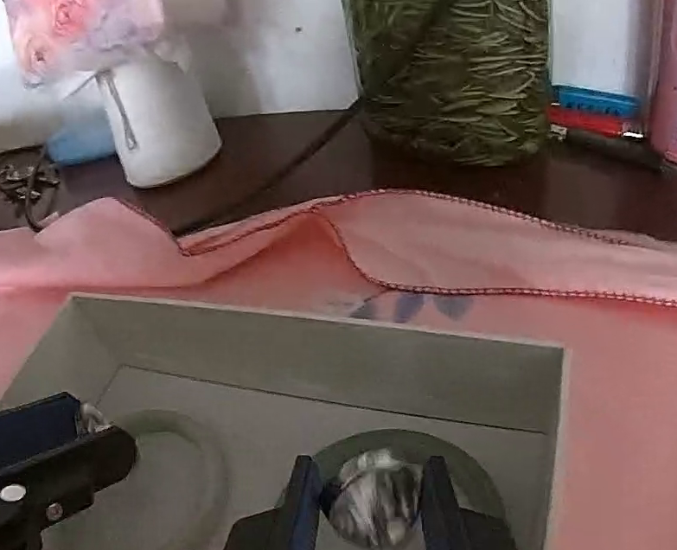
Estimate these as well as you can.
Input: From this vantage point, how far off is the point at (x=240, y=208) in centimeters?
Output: roughly 31.3 cm
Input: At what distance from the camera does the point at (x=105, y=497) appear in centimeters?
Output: roughly 17.5 cm
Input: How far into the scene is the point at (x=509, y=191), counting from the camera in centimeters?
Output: roughly 28.0 cm
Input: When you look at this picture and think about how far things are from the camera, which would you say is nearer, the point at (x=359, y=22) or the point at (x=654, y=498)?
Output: the point at (x=654, y=498)
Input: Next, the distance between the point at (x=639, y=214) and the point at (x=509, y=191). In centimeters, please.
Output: roughly 7.3 cm
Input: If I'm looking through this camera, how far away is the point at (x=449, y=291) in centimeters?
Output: roughly 21.9 cm
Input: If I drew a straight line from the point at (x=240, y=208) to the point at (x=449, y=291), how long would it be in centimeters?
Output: roughly 14.8 cm
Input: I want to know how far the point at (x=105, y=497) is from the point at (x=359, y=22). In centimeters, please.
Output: roughly 26.5 cm
